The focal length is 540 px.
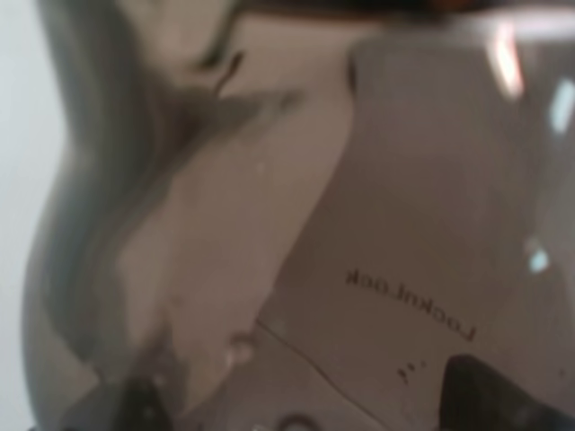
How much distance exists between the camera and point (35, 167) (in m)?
0.254

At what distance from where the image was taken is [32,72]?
223 millimetres

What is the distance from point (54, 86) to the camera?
23.5 centimetres

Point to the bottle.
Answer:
(404, 180)

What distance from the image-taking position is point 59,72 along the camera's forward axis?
232 mm

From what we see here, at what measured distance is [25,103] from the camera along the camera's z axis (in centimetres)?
23.0

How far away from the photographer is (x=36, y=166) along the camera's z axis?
0.254 meters

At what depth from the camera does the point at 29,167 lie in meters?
0.251

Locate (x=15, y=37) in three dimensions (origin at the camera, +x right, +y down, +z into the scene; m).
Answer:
(-0.103, -0.070, 0.208)

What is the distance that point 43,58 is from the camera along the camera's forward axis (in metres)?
0.223
